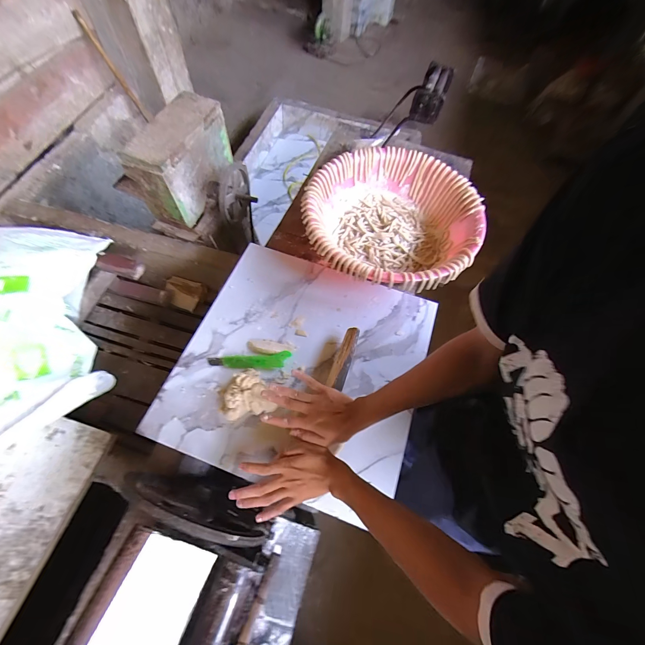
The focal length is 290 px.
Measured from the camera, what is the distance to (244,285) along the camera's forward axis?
0.717 m

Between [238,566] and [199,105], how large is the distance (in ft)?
3.866

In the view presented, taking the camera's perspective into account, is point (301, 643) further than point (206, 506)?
Yes

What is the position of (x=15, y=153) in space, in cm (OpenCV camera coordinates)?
(-118.9, -65.6, 115.6)

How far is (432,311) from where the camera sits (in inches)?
27.55

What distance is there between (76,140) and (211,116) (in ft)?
2.865

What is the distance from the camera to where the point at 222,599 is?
1.477 ft

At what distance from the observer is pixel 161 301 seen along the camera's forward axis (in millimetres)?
1074

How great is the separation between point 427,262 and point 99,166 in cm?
160.2

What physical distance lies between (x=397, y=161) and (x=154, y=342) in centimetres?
98.3

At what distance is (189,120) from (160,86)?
90.8 cm

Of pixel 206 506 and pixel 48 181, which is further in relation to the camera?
pixel 48 181

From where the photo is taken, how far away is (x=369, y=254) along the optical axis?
757mm

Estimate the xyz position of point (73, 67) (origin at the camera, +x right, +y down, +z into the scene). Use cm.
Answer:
(-107.6, -110.1, 128.7)

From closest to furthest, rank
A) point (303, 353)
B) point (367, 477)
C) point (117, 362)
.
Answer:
point (367, 477) → point (303, 353) → point (117, 362)

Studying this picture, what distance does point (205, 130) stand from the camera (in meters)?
0.920

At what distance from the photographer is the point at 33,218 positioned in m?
1.070

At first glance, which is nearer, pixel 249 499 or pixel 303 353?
pixel 249 499

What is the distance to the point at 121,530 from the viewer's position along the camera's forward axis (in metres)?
0.684

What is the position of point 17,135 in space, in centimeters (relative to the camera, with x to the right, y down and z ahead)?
(-116.8, -71.7, 114.2)

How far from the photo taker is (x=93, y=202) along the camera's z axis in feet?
4.728

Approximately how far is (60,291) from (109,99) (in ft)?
4.125

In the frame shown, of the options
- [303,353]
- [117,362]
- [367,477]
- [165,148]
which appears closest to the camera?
[367,477]
